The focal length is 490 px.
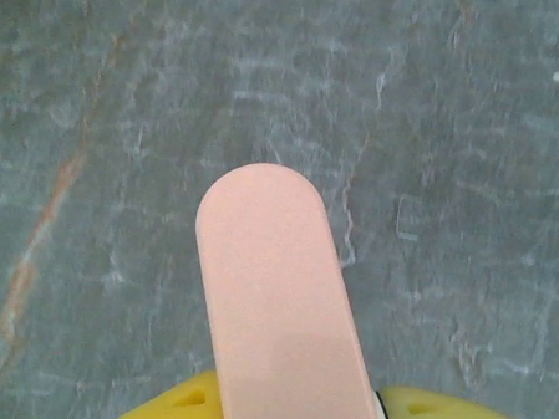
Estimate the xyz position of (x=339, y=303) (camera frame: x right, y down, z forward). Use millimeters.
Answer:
(9, 14, 74)

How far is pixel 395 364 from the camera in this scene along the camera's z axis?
0.381ft

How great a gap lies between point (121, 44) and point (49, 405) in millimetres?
116

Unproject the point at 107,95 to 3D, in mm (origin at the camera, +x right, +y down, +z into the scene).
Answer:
(-55, -36, 161)

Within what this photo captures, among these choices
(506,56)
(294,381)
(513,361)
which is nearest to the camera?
(294,381)

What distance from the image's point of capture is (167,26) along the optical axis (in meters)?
0.173

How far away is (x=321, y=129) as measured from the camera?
0.489 feet

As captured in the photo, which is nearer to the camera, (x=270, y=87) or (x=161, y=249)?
(x=161, y=249)

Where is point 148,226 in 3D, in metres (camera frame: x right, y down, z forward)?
(-0.036, 0.005, 0.138)

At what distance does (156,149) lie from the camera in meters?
0.150

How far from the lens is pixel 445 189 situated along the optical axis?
0.448 ft

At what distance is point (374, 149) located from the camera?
0.144 metres

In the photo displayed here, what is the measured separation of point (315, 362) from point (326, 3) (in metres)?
0.141

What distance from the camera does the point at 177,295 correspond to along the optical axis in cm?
12.9

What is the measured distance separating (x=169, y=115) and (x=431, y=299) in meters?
0.095

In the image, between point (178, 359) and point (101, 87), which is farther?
point (101, 87)

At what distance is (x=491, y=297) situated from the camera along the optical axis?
0.121 meters

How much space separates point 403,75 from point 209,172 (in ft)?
0.228

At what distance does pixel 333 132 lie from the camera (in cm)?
14.8

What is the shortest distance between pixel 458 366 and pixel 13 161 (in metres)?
0.139

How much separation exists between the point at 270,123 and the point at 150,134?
0.121ft

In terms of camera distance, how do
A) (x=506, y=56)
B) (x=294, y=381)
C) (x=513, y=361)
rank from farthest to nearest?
(x=506, y=56)
(x=513, y=361)
(x=294, y=381)

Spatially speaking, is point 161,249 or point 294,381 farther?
point 161,249
